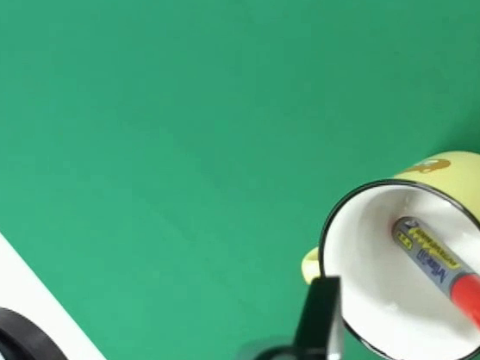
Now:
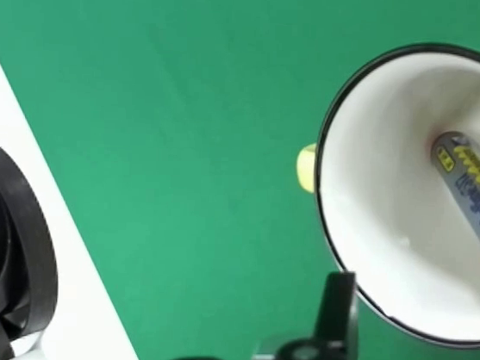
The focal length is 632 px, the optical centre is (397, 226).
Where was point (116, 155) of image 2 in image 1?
[133, 292]
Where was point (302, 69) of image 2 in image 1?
[277, 194]
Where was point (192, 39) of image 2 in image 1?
[182, 189]
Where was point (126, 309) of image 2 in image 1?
out of view
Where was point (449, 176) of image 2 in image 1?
[411, 253]
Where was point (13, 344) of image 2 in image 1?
out of view
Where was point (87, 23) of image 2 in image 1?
[86, 194]
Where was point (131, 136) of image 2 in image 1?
[143, 274]
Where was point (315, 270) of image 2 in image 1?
hidden
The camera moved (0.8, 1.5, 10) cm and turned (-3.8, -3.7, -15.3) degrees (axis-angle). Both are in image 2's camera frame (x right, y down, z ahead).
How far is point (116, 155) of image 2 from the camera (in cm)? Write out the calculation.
In image 1: (133, 292)
Lens distortion: small
Without the rotation = (133, 292) rotated by (3.8, 3.7, 15.3) degrees = (177, 185)
Parallax in x = 177 - 116 = 61 px
Pixels from centre = 177 - 397 = -220 px
Depth = (focal length * move right - pixels from centre * move ahead) / parallax = (632 * 0.8 - (-220) * 10) / 61 = (505.6 - (-2200)) / 61 = 2705.6 / 61 = 44.4 cm
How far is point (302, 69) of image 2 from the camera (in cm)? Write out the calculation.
In image 1: (277, 194)
Lens distortion: small
Without the rotation = (277, 194) rotated by (3.8, 3.7, 15.3) degrees = (336, 128)
Parallax in y = 128 - 69 = 59 px
Pixels from centre = 128 - 226 = -98 px
Depth = (focal length * move down - pixels from centre * move ahead) / parallax = (632 * 1.5 - (-98) * 10) / 59 = (948 - (-980)) / 59 = 1928 / 59 = 32.7 cm
